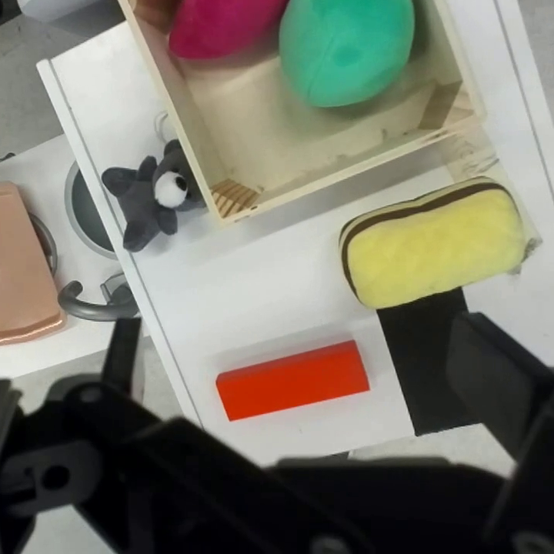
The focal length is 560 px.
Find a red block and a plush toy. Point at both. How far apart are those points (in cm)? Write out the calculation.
Red block: pixel (295, 381), depth: about 35.2 cm
Plush toy: pixel (433, 242), depth: about 27.9 cm
Difference across the image: about 9.9 cm
Depth difference = 35.2 - 27.9 = 7.3 cm
Total distance = sqrt(difference across the image^2 + depth difference^2) = sqrt(9.9^2 + 7.3^2) = 12.3 cm
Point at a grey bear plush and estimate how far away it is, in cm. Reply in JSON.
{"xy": [156, 195], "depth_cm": 31.9}
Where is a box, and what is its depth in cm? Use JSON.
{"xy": [275, 146], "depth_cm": 33.1}
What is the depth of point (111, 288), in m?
0.785
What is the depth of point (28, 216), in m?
0.784
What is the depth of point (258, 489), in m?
0.080
